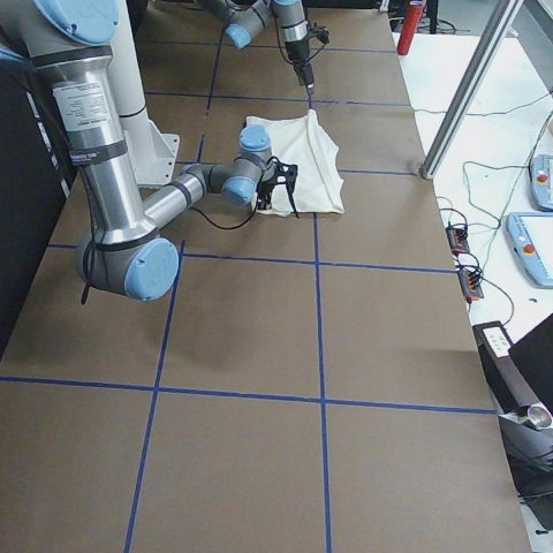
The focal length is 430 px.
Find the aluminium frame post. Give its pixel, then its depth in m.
(454, 128), 1.260 m
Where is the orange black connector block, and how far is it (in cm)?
(457, 237), 137.5 cm
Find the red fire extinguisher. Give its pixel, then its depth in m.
(411, 19), 1.962 m
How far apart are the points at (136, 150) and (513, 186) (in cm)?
135.1
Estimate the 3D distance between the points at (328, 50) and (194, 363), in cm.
156.6
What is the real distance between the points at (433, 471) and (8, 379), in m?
0.997
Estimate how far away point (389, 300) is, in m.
1.165
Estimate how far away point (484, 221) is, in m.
1.462
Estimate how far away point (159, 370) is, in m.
1.048
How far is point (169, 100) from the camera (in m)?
1.691
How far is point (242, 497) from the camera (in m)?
0.887
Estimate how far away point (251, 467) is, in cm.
92.1
